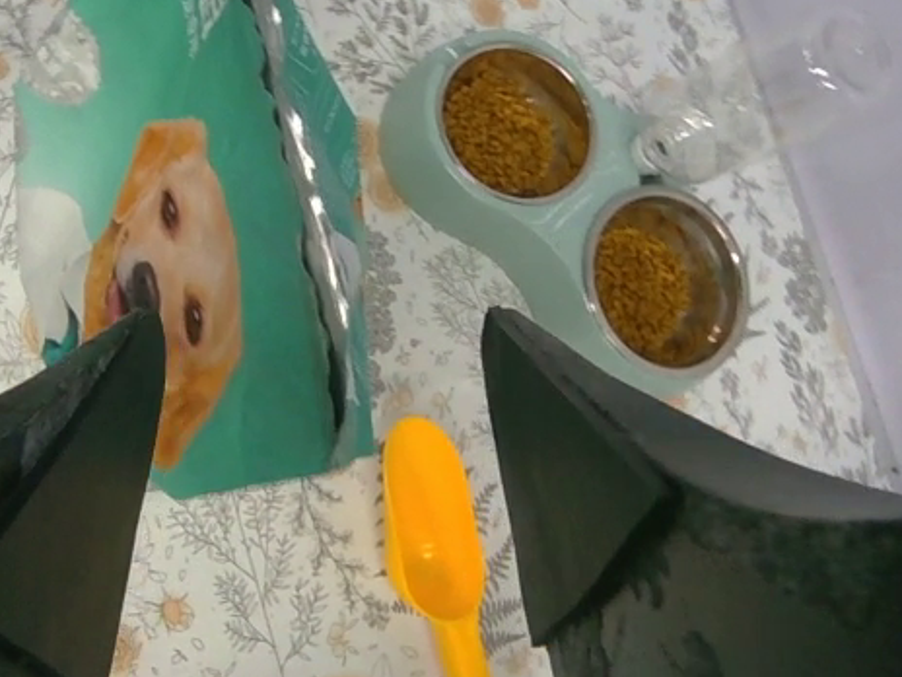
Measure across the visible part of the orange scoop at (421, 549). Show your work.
Real size ≈ 5.9 cm
Edge pixels: (386, 553), (481, 544)
Size in pixels = √((481 - 386)² + (553 - 544)²) = 95 px
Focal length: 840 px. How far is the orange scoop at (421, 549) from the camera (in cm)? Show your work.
Depth = focal length × real size / size in pixels = 840 × 5.9 / 95 = 52.2 cm
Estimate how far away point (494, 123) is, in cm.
60.0
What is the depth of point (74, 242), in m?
0.35
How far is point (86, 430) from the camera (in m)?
0.10
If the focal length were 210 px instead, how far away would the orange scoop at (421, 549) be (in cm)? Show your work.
Depth = focal length × real size / size in pixels = 210 × 5.9 / 95 = 13.0 cm
